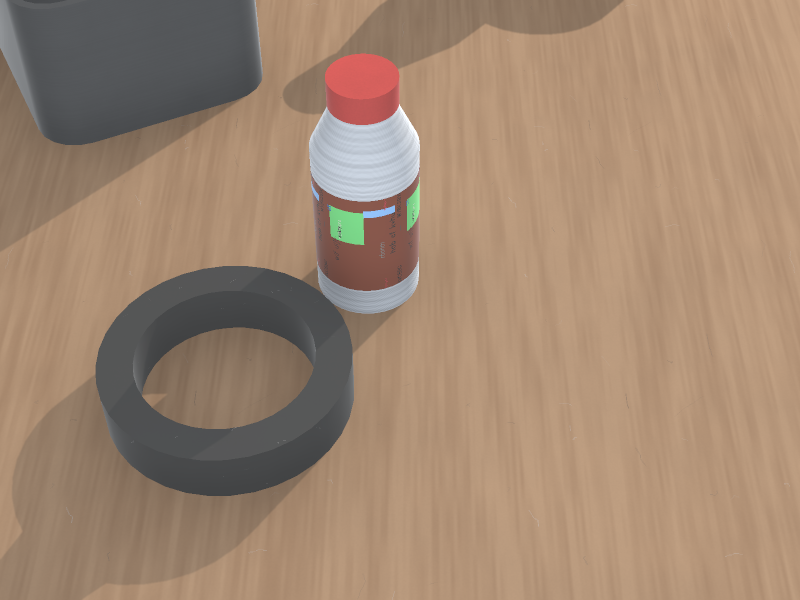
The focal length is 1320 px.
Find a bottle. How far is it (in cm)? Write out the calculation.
Pixel: (365, 188)
Opposite edges: (311, 184), (419, 184)
Span in the image = 419 − 311 = 108 px
Real span ≈ 4.6 cm
Distance from the camera = focal length × real span ÷ span in the image = 1320 × 4.6 ÷ 108 = 56.2 cm
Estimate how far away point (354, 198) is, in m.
0.55
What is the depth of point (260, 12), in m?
0.76
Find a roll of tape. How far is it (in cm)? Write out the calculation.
Pixel: (238, 448)
Opposite edges: (104, 411), (352, 349)
Span in the image = √((352 − 104)² + (411 − 349)²) = 256 px
Real span ≈ 10.4 cm
Distance from the camera = focal length × real span ÷ span in the image = 1320 × 10.4 ÷ 256 = 53.6 cm
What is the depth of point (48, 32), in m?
0.63
